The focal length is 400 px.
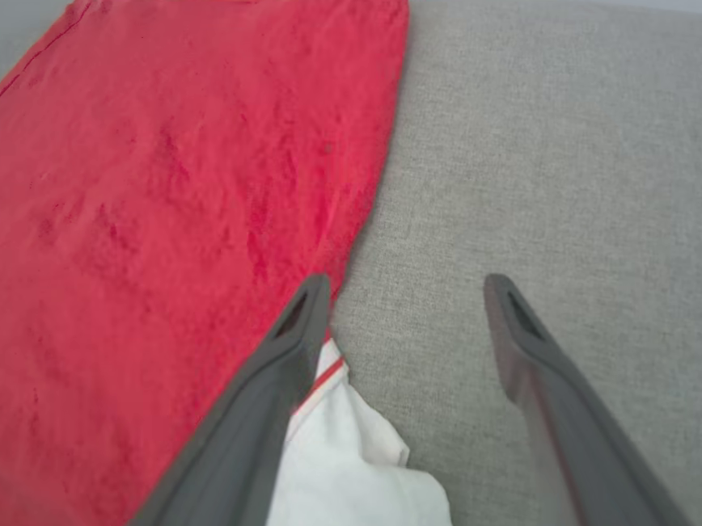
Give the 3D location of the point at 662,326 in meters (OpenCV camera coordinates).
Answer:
(0.156, 0.032, 0.178)

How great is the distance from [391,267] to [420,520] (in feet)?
0.389

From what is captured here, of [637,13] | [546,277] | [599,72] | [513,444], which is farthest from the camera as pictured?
[637,13]

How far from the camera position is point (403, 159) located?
0.239 metres

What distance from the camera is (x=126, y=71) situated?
12.46 inches

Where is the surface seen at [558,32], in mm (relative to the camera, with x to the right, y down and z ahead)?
(155, -173, 275)

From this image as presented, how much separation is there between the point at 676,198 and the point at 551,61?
0.129 m

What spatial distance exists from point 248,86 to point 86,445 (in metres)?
0.238

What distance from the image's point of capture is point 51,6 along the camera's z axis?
39.1 centimetres

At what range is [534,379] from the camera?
73 mm

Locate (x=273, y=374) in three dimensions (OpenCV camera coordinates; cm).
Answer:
(-1.5, 2.2, 8.0)

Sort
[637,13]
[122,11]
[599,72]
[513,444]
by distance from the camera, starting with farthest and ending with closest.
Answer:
1. [122,11]
2. [637,13]
3. [599,72]
4. [513,444]

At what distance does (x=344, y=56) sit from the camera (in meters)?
0.284

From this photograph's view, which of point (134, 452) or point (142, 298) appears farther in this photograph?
point (142, 298)

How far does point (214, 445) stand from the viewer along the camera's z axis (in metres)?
0.066

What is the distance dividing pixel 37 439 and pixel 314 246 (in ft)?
0.575

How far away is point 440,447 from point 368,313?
7.3 cm

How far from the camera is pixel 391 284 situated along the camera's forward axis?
21.0 centimetres

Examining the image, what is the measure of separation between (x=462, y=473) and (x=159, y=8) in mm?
424

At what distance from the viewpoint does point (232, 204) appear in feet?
0.804

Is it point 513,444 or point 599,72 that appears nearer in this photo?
point 513,444

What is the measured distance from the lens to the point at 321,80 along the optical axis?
27.9 cm

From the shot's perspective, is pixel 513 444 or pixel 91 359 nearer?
pixel 513 444
